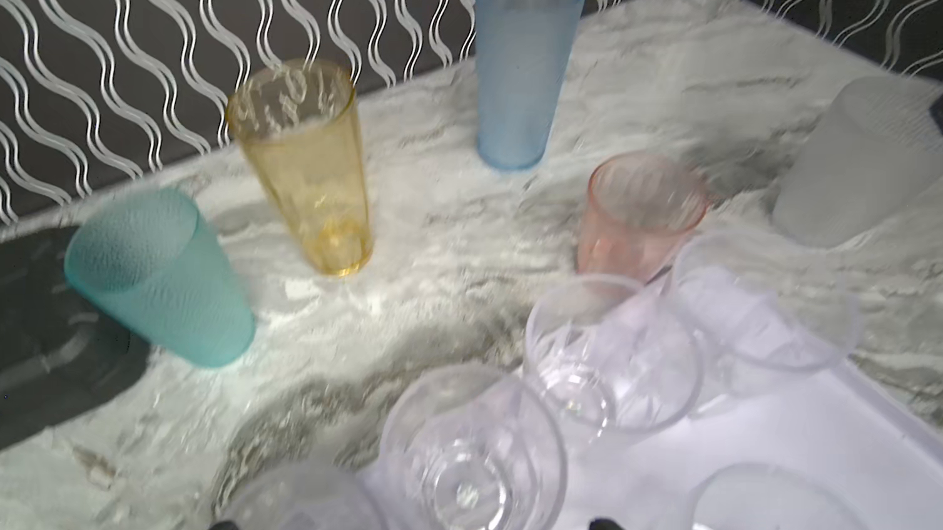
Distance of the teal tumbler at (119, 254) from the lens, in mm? Close to 275 millimeters.
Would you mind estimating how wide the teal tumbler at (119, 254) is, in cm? 7.5 centimeters, roughly.
